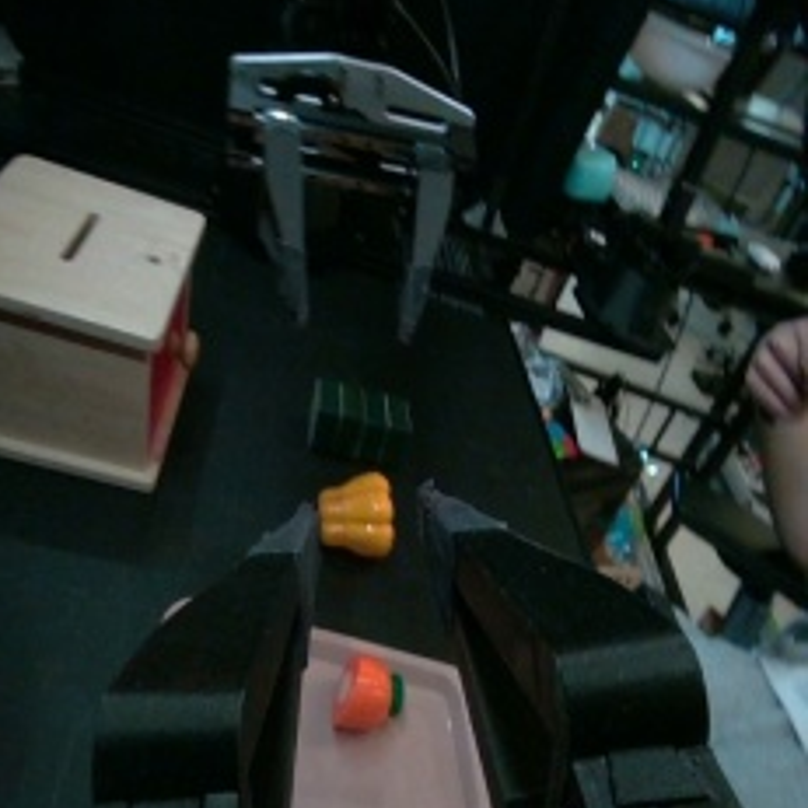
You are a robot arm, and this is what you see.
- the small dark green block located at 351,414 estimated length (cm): 8.9
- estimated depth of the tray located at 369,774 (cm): 33.1
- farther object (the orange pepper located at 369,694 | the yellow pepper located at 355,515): yellow pepper
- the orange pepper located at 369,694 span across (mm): 40
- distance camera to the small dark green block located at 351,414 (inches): 18.4
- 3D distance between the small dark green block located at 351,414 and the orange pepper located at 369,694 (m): 0.191
